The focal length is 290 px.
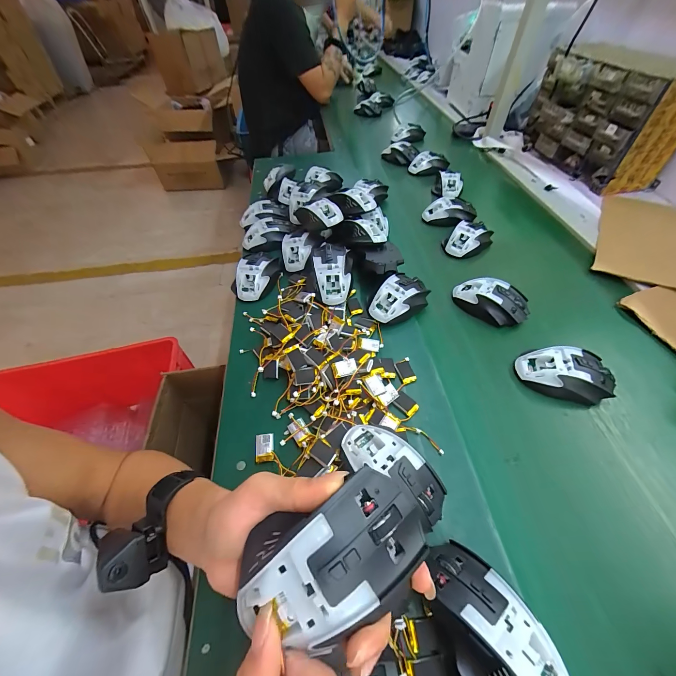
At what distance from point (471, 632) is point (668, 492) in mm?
302

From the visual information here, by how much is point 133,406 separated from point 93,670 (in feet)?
3.879

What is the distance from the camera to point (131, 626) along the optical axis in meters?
0.272

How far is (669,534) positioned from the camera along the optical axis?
30.3 cm

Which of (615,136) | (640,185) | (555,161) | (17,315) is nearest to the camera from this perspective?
(615,136)

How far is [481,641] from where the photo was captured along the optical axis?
206mm

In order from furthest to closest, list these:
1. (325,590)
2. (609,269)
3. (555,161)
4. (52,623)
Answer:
(555,161) > (609,269) > (52,623) > (325,590)

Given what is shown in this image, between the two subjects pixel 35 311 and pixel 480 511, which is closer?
pixel 480 511

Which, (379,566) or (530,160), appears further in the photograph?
(530,160)

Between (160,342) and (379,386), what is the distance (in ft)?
3.115

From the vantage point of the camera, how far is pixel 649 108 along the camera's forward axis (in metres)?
0.579

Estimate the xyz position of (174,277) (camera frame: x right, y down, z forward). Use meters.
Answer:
(-1.018, -0.378, 1.814)

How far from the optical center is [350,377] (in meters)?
0.377

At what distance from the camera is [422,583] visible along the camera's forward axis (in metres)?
0.169

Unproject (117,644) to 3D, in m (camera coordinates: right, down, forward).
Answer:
(-0.194, 0.269, 0.256)

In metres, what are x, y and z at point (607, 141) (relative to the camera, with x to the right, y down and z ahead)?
(0.617, -0.451, 0.667)

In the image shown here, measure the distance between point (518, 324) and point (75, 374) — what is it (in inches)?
51.05

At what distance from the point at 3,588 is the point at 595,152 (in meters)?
1.150

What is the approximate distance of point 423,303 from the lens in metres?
0.476

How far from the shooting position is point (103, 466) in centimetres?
29.7

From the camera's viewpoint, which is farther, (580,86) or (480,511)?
(580,86)

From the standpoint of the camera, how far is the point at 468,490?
1.044 feet

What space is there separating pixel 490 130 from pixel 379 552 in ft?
3.756
